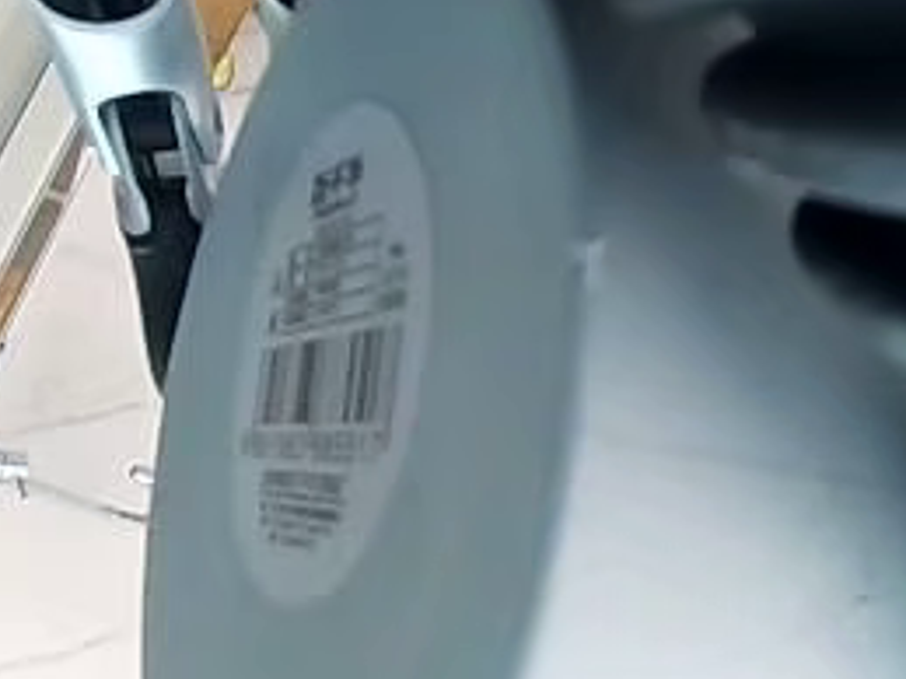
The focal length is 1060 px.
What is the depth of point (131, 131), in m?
0.138
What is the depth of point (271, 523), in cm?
9.4
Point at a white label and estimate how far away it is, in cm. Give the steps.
Pixel: (344, 295)
Endpoints: (297, 602), (370, 107)
Span in the image = sqrt((370 - 297)^2 + (602 - 107)^2) = 500 px
True span ≈ 4.2 cm
Distance from the camera = focal length * true span / span in the image = 1060 * 4.2 / 500 = 8.9 cm
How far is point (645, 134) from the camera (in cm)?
7.0
